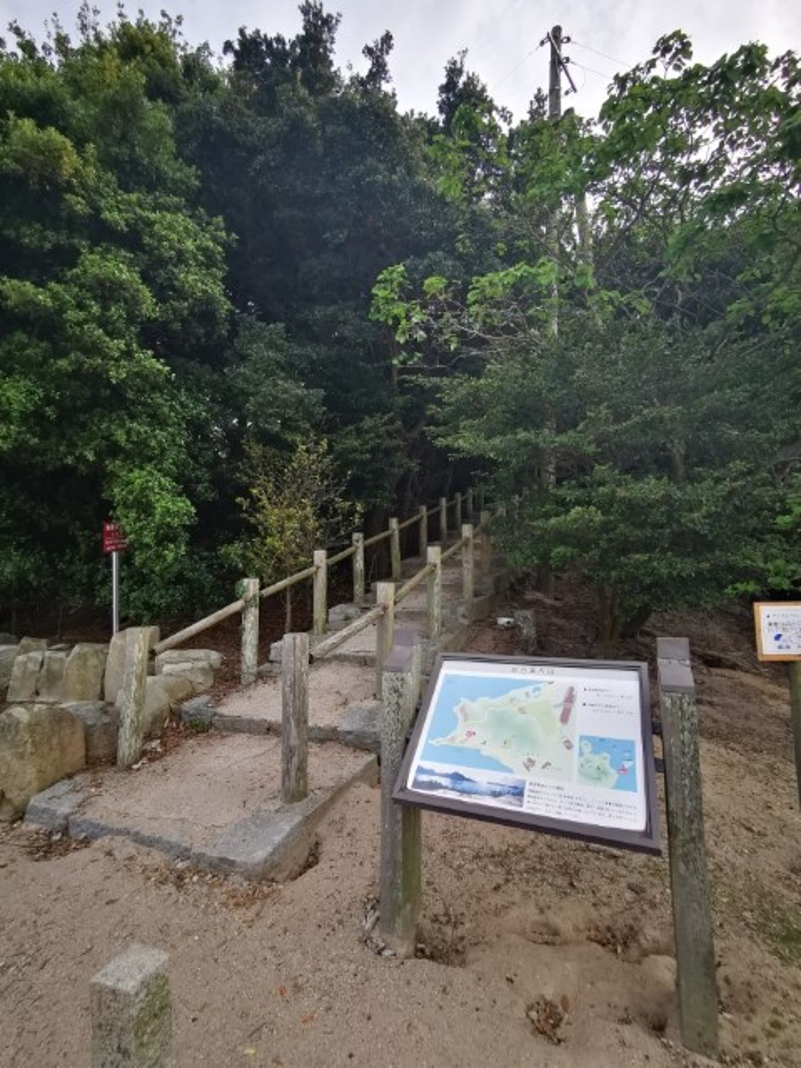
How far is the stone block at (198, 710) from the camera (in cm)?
443.4
